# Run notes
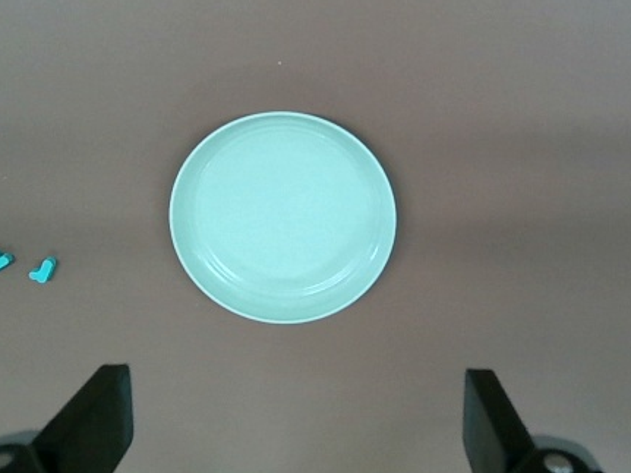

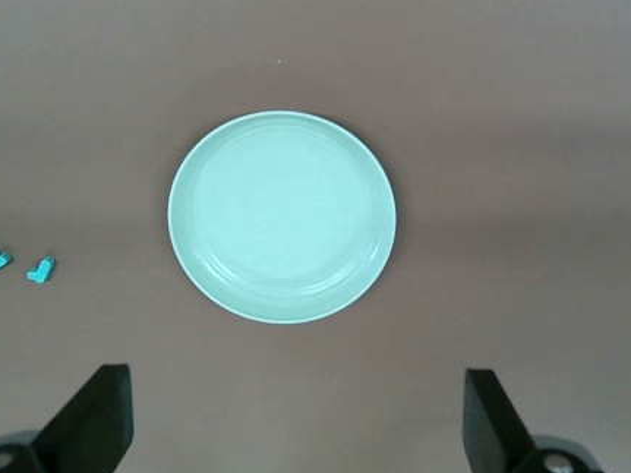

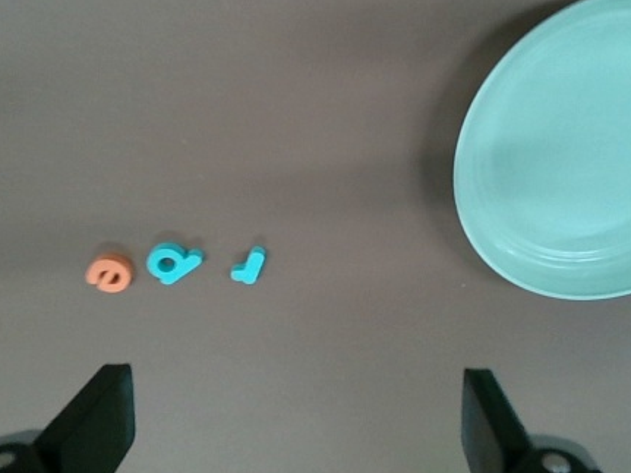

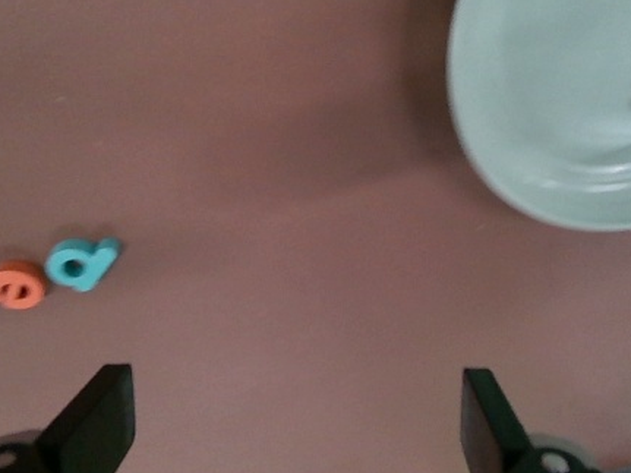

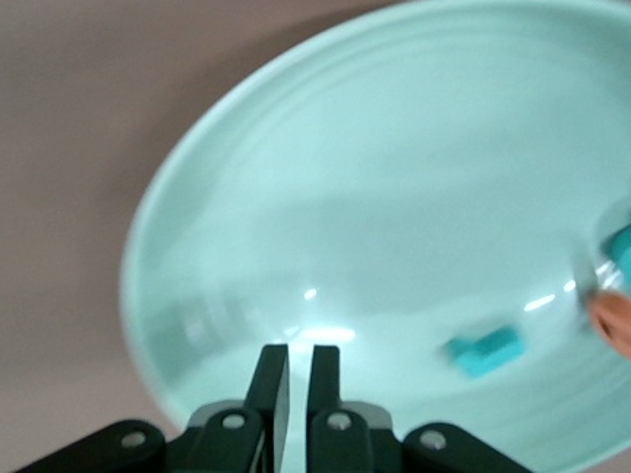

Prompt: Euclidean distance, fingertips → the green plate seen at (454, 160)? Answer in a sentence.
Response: It's 7.9 cm.

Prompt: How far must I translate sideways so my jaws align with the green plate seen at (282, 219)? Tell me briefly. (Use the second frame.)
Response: For the green plate seen at (282, 219): 3.9 cm left.

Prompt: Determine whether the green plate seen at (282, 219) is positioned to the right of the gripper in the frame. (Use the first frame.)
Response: No.

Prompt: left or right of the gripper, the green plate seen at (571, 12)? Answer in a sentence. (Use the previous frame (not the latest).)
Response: The answer is right.

